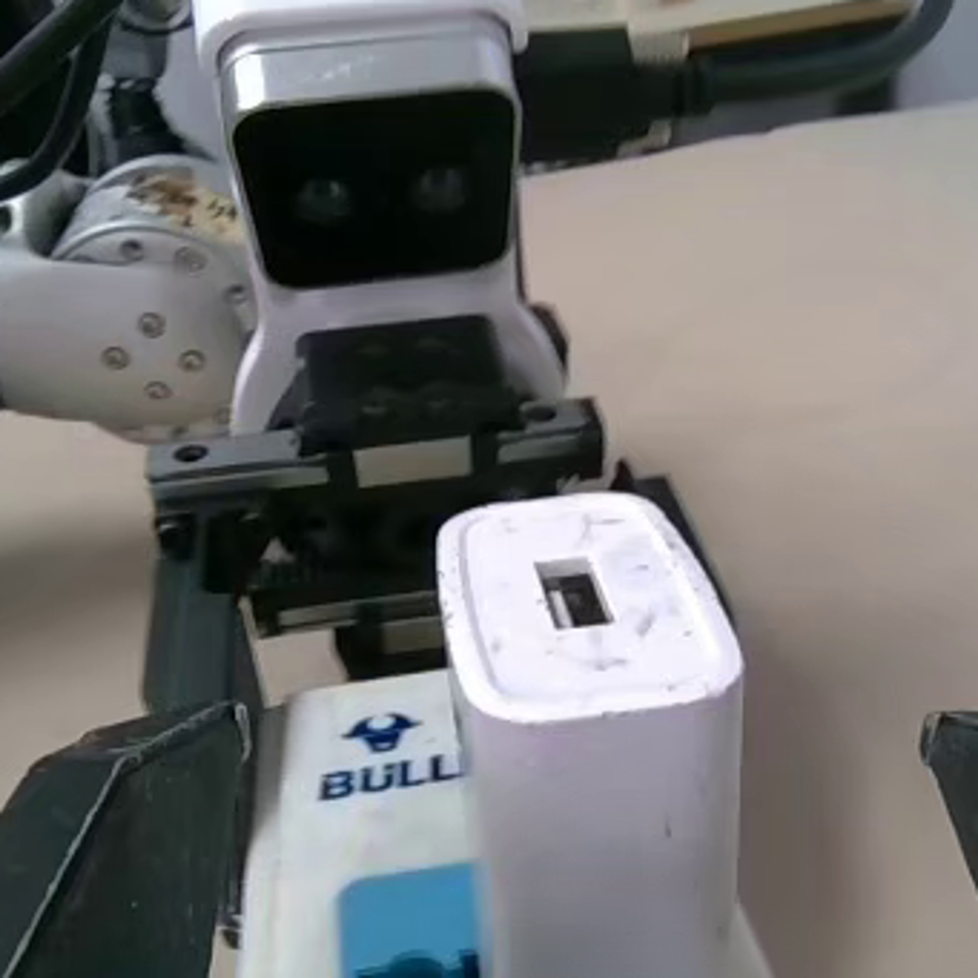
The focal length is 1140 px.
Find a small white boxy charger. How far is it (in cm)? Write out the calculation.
Location: (589, 635)
Opposite edges: (473, 812), (738, 782)
Size in the image = √((738 - 473)² + (812 - 782)²) = 267 px
True size ≈ 2.3 cm
Depth = focal length × true size / size in the image = 1140 × 2.3 / 267 = 9.8 cm
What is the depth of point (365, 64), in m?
0.15
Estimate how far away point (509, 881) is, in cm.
9.9
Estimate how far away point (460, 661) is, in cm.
9.9
